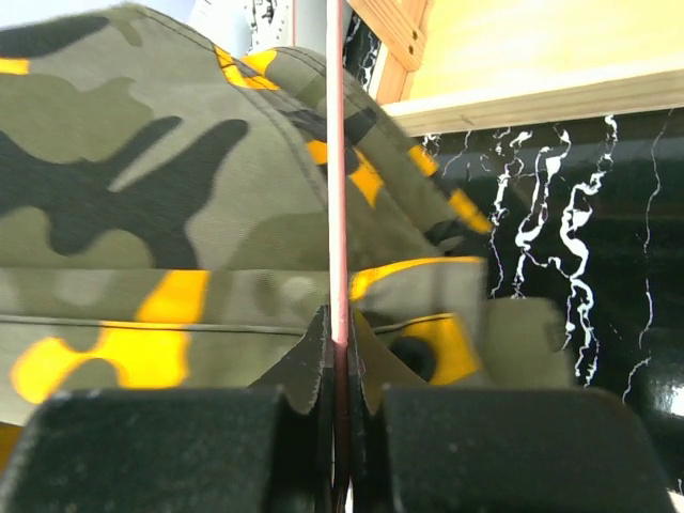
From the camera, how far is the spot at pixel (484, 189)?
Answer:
44.1 cm
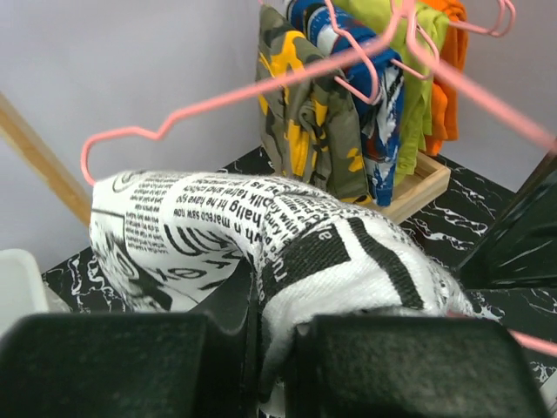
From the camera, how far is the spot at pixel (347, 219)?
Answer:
9.9 cm
